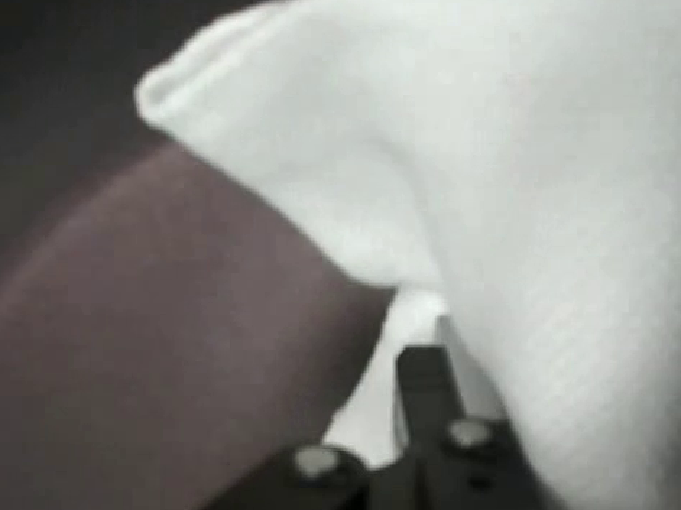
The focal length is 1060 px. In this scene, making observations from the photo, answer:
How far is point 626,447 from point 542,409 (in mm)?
11

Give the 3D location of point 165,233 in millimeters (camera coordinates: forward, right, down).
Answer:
(186, -31, -4)

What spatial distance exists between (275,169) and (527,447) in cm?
5.6

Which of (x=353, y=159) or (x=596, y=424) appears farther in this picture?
(x=353, y=159)

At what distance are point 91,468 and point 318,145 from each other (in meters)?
0.081

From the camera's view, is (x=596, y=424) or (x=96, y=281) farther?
(x=96, y=281)

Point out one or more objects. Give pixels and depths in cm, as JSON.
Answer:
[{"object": "towel", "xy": [581, 126], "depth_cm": 12.7}]

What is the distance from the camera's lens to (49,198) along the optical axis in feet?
0.607

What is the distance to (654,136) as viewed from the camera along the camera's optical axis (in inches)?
4.92

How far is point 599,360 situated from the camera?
0.418ft

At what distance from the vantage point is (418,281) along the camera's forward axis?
162 mm

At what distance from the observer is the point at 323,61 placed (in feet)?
0.468

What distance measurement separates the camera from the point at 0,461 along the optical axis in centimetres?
19.5

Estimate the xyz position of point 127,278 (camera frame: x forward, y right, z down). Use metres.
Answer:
(0.188, -0.038, 0.004)

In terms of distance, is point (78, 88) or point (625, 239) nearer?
point (625, 239)

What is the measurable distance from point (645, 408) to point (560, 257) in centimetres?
2.1

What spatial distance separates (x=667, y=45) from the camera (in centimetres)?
12.2

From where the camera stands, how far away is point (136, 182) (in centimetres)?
18.5
